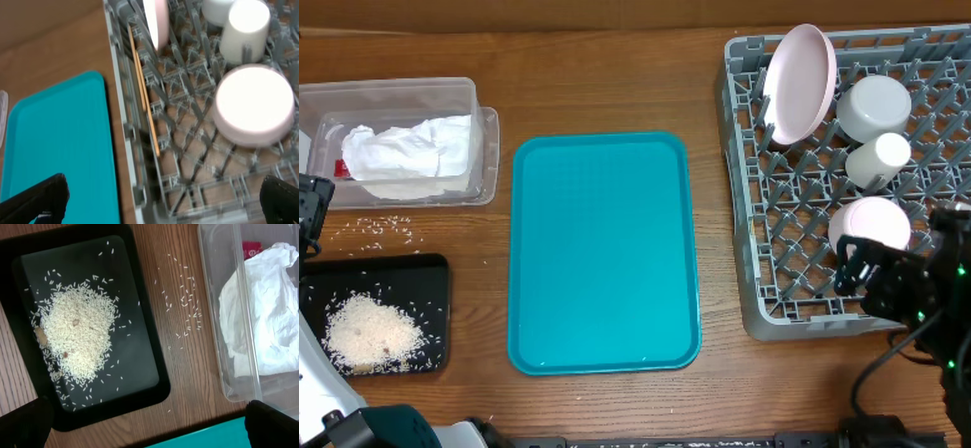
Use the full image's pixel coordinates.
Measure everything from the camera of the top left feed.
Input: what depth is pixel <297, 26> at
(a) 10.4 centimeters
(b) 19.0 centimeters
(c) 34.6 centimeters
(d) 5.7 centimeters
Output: c
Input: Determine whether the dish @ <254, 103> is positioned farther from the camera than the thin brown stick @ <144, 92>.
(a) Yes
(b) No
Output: b
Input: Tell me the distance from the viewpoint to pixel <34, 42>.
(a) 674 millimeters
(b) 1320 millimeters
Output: a
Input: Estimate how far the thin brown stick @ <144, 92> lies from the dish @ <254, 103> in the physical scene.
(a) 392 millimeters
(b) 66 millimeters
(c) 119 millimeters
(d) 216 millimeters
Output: d
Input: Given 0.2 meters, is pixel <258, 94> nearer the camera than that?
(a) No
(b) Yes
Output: a
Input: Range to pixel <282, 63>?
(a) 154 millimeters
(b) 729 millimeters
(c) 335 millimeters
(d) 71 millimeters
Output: c
